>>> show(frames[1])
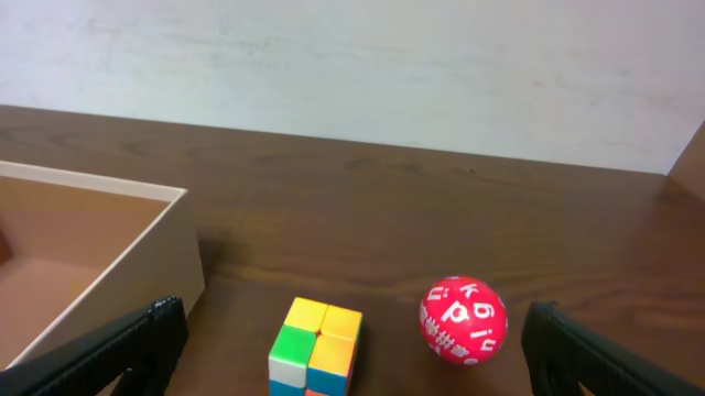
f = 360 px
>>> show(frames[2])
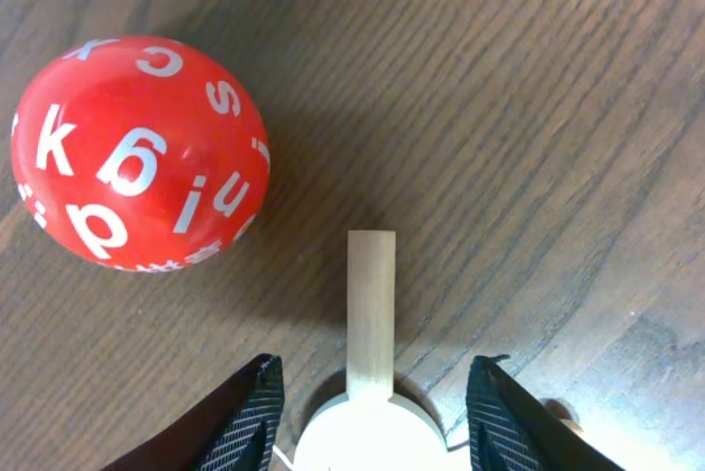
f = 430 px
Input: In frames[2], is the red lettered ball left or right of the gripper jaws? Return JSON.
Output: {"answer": "left"}
